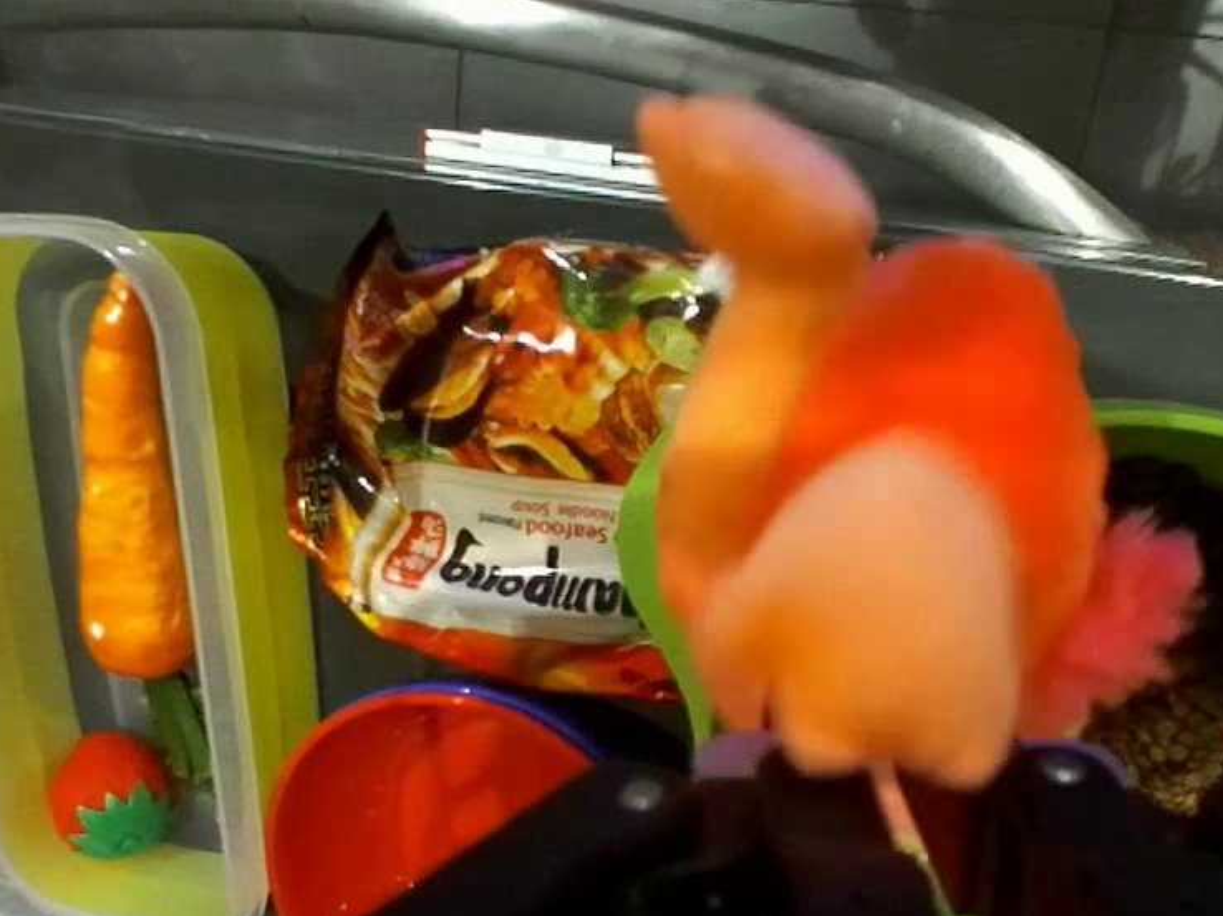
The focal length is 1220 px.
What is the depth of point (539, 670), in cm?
35.4
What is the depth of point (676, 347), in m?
0.32
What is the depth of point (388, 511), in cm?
35.9
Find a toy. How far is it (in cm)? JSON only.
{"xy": [108, 794], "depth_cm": 42.1}
